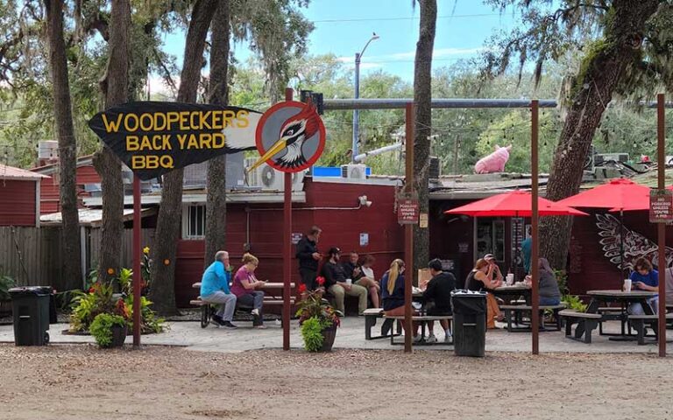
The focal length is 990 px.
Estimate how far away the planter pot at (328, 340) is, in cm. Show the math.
Edges: (332, 324), (327, 352)
Physical size: about 36.6 cm
Size in pixels = sqrt((332 - 327)^2 + (352 - 324)^2) = 28 px
Depth = focal length * physical size / size in pixels = 990 * 36.6 / 28 = 1294.1 cm
